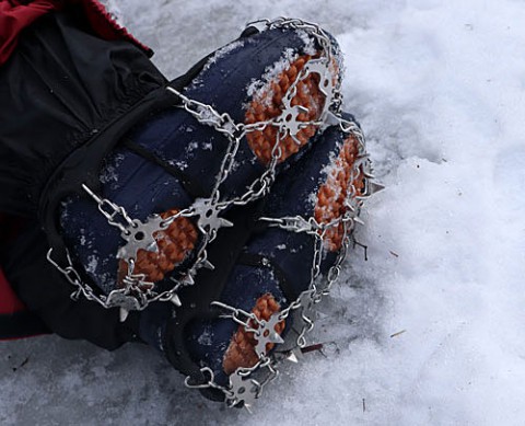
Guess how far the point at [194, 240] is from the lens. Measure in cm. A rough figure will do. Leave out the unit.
96
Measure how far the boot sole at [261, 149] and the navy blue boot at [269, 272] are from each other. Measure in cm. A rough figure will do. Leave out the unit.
10
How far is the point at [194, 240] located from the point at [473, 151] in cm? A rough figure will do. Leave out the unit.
35
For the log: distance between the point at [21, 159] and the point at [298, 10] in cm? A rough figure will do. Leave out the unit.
51
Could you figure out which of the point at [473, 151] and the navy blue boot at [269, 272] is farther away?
point at [473, 151]
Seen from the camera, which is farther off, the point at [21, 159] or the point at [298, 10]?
point at [298, 10]
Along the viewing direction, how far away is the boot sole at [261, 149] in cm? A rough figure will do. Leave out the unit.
99
